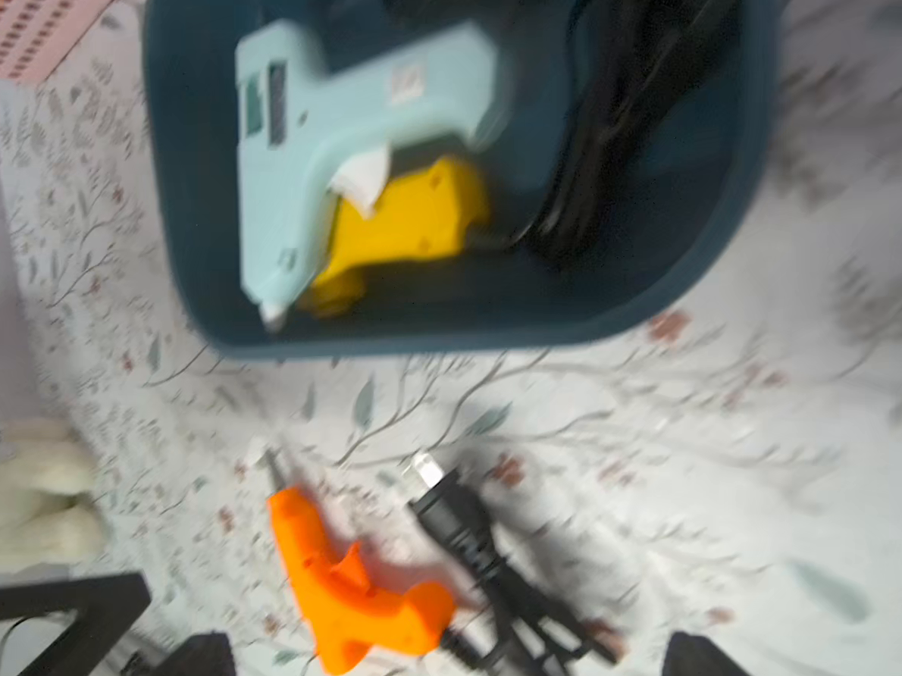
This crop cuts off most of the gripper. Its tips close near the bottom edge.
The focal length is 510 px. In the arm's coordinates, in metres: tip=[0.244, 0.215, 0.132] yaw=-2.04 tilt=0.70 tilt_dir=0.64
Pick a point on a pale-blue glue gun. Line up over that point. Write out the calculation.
Pale-blue glue gun: at (355, 107)
Going straight down, the gripper lands at: (646, 474)
Offset right in the image ≈ -0.097 m
Offset up in the image ≈ 0.126 m
Image right, in the arm's axes = (cos(yaw), sin(yaw)) = (cos(-2.04), sin(-2.04)) = (-0.452, -0.892)
Image up, in the arm's axes = (-sin(yaw), cos(yaw)) = (0.892, -0.452)
Move = offset right · image right + offset up · image up = -0.097 · (-0.452, -0.892) + 0.126 · (0.892, -0.452) = (0.156, 0.030) m
New position = tip + move = (0.244, 0.215) + (0.156, 0.030) = (0.400, 0.245) m
Distance to move = √(0.156² + 0.030²) = 0.159 m
Already lined up (within 0.02 m)? 0.159 ≥ 0.02, so no
